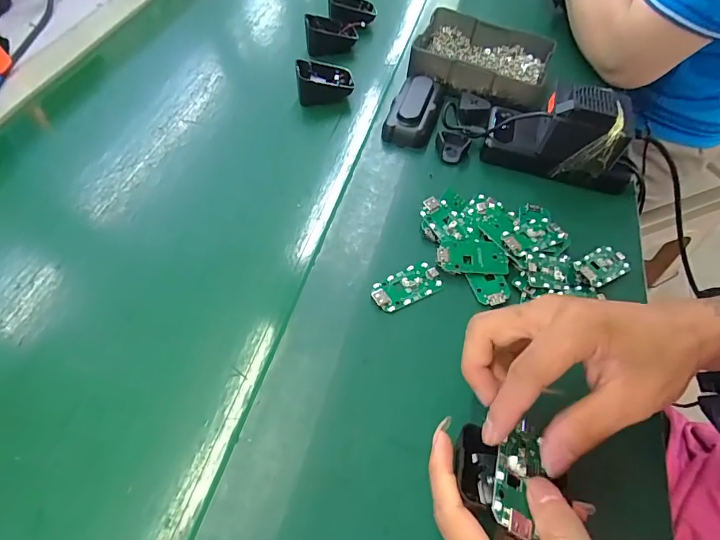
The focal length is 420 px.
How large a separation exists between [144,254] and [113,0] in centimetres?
44.4

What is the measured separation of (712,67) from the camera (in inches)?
21.86

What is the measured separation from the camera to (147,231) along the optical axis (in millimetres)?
470

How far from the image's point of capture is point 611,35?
53.0 cm

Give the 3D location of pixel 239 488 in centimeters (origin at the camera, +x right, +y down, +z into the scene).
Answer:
(-7.7, 14.0, 26.9)

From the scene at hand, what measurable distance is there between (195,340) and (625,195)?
0.51 metres

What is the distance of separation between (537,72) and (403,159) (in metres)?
0.21

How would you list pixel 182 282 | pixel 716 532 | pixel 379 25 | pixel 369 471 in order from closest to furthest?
pixel 369 471
pixel 716 532
pixel 182 282
pixel 379 25

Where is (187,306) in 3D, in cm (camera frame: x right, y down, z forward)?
(-20.9, 4.5, 50.6)

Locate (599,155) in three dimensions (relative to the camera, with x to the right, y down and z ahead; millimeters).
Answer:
(231, -110, 404)

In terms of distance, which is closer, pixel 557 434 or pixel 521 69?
pixel 557 434

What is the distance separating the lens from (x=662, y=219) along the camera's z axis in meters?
0.77

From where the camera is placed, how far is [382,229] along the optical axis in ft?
1.29

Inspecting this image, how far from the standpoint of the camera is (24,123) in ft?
1.79

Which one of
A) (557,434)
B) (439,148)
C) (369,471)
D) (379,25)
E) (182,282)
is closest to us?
(557,434)

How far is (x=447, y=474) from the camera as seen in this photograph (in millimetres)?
222

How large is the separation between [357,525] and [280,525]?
4.8 cm

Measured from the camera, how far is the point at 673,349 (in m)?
0.23

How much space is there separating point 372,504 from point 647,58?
23.34 inches

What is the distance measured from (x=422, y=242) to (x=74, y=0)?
2.132 feet

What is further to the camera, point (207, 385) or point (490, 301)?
point (207, 385)

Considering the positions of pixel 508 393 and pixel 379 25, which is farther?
pixel 379 25

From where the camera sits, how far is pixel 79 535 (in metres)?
0.41
